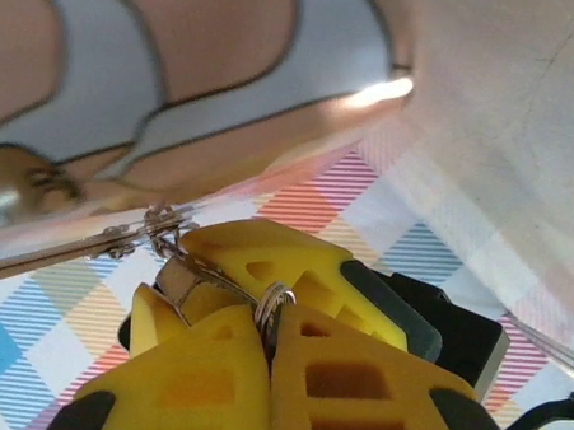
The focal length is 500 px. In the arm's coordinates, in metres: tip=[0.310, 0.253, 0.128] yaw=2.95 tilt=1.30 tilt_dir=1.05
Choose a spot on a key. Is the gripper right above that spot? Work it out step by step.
Key: at (270, 305)
Going straight down, the gripper lands: right of the image
Error right in the image ≈ -0.005 m
Error up in the image ≈ 0.005 m
Image right, in the arm's axes = (cos(yaw), sin(yaw)) = (cos(2.95), sin(2.95)) = (-0.982, 0.190)
Image up, in the arm's axes = (-sin(yaw), cos(yaw)) = (-0.190, -0.982)
Move = error right * image right + error up * image up = -0.005 * (-0.982, 0.190) + 0.005 * (-0.190, -0.982) = (0.004, -0.006) m
Target = tip + move = (0.310, 0.253) + (0.004, -0.006) = (0.314, 0.247) m
Length of the move = sqrt(0.004^2 + (-0.006)^2) = 0.007 m
Lined up (within 0.02 m)? 0.007 < 0.02, so yes
